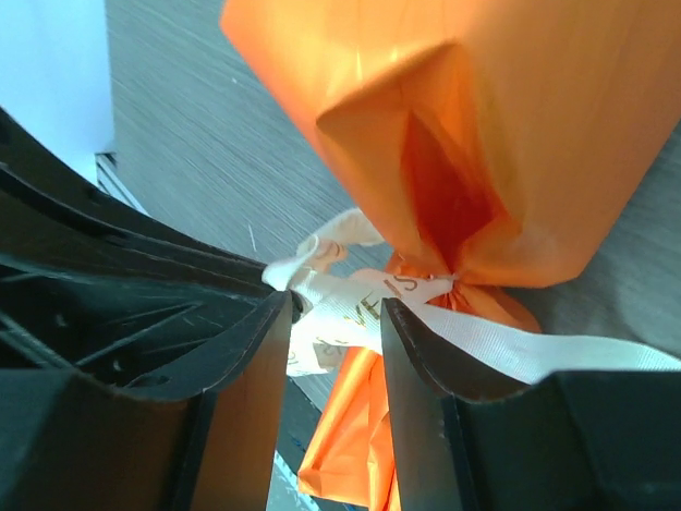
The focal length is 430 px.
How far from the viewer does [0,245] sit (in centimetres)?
11.6

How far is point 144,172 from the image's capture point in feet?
1.667

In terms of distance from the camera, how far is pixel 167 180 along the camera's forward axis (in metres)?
0.463

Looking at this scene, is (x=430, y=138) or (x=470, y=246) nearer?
(x=430, y=138)

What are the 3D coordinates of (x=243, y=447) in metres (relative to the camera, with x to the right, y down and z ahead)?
(-0.018, 0.036, 0.080)

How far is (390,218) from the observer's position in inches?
5.26

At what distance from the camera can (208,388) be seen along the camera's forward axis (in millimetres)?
67

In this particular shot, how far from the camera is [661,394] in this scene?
33mm

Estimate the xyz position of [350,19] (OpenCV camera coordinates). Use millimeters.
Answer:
(2, -48, 86)

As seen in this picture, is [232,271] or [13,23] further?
[13,23]

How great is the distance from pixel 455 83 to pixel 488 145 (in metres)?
0.017

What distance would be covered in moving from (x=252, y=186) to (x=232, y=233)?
0.207 feet

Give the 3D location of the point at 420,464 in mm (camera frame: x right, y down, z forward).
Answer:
(14, 37, 75)

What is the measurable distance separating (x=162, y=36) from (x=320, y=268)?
1.123ft

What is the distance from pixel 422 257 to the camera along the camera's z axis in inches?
5.99

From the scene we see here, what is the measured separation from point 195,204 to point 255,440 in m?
0.371

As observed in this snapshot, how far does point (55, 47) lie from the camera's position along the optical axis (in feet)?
1.669

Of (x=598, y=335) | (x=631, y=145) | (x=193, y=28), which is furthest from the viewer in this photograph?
(x=193, y=28)

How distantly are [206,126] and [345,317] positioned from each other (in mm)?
281

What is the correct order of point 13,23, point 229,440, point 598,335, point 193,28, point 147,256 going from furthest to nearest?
point 13,23
point 193,28
point 598,335
point 147,256
point 229,440

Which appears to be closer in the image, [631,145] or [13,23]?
[631,145]

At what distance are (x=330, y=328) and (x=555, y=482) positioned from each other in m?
0.128

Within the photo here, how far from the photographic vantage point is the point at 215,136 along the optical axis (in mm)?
366
